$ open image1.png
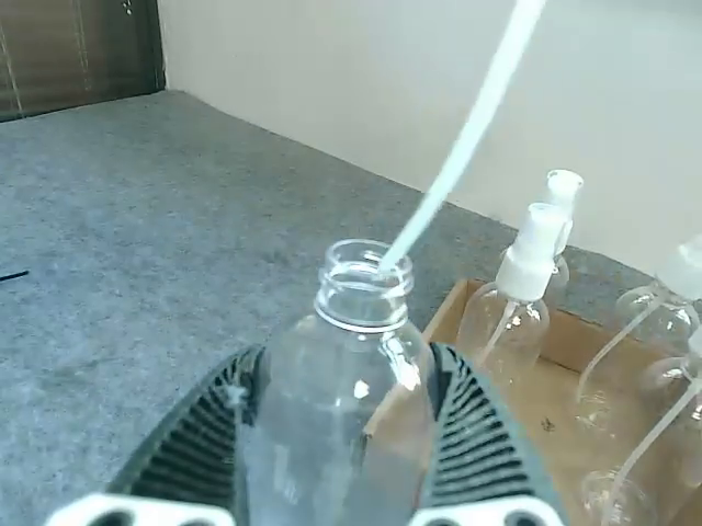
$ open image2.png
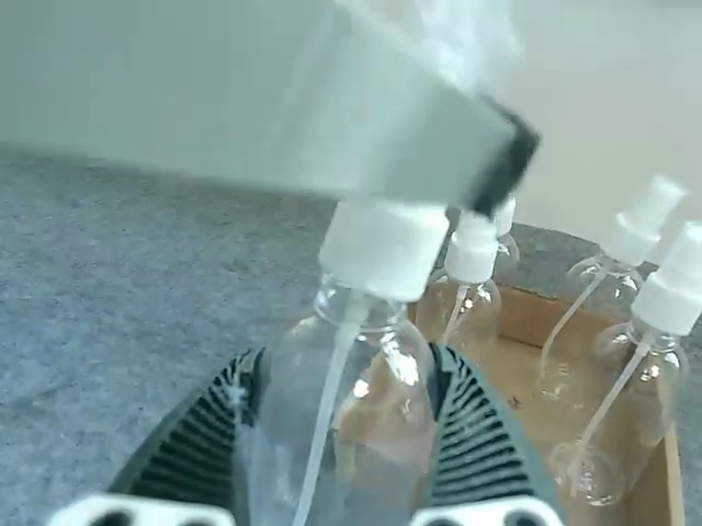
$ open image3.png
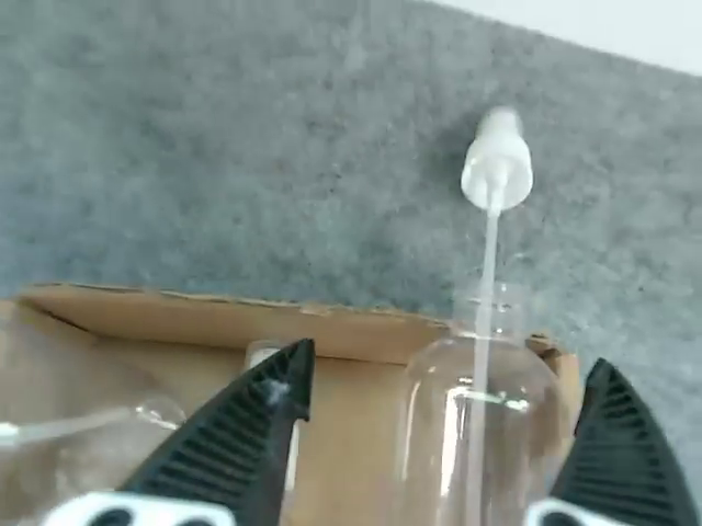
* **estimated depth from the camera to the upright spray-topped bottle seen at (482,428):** 113 mm
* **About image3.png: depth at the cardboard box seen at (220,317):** 143 mm
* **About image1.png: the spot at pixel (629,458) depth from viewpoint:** 228 mm
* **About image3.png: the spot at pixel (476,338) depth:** 121 mm
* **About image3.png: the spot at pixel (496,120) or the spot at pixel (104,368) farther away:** The spot at pixel (496,120)
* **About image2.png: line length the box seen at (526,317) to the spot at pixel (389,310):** 265 mm
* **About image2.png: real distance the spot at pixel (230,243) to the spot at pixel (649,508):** 348 mm
